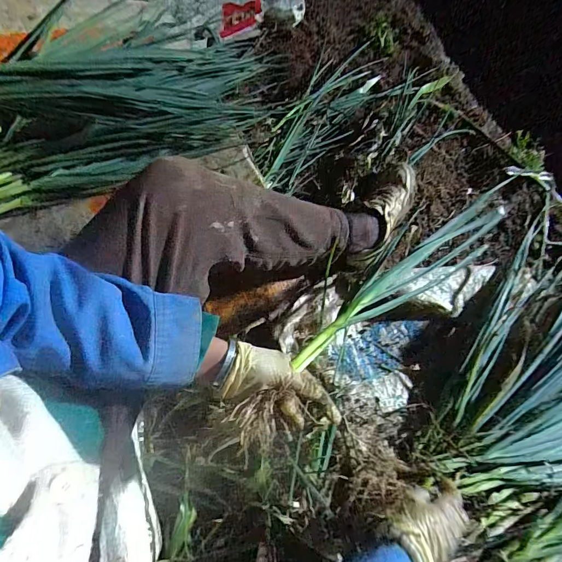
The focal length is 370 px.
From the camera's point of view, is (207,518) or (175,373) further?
(207,518)

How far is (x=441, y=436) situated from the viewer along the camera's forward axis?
0.612 meters

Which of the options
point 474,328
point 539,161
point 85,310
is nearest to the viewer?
point 85,310

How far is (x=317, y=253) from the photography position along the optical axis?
2.134ft

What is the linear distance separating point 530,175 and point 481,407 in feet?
1.998

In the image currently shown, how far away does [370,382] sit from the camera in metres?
0.668

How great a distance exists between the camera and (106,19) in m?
0.858

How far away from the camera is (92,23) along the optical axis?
839 millimetres

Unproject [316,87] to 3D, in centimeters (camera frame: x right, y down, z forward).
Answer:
(9.1, -49.6, 93.9)

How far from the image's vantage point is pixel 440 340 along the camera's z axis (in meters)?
0.712

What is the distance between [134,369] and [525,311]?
2.343 ft

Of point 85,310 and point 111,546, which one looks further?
point 111,546

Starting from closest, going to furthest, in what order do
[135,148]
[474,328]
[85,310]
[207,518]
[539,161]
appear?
[85,310], [207,518], [474,328], [135,148], [539,161]

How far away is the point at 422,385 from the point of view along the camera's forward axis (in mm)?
670

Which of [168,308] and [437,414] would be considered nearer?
[168,308]

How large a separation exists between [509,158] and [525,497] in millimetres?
770

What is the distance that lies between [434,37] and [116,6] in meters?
0.860

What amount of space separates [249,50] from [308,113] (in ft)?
0.884

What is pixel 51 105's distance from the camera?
712mm

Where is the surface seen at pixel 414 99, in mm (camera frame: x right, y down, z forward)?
(345, -469, 942)

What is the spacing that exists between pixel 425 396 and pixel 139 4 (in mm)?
1103

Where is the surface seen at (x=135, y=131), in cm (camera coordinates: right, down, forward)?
(-30.3, -31.2, 76.2)

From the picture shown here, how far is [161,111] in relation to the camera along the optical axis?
2.583 ft
